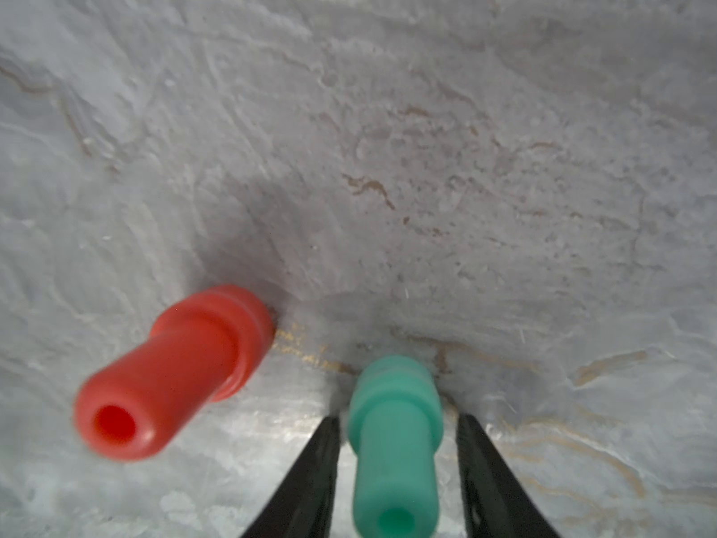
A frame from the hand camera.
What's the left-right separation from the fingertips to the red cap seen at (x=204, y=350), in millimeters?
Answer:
44mm left
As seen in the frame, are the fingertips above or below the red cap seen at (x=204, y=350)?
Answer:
below
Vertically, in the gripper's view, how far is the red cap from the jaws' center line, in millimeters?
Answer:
42mm up
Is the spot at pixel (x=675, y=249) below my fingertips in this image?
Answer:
no
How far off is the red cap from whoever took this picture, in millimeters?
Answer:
66mm
